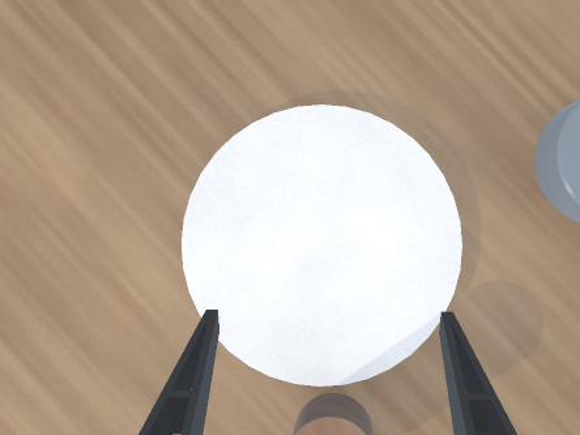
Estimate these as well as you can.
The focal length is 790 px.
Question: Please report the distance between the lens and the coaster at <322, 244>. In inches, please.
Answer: ~10.1 in.

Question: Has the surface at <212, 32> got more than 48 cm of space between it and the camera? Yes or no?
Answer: No.

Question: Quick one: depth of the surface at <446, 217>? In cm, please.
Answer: ~25.3 cm.

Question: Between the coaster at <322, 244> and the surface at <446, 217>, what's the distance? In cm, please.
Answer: ~4.1 cm.

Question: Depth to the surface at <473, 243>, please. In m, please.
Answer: ~0.256 m.

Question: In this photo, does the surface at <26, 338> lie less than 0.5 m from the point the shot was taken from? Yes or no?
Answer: Yes.

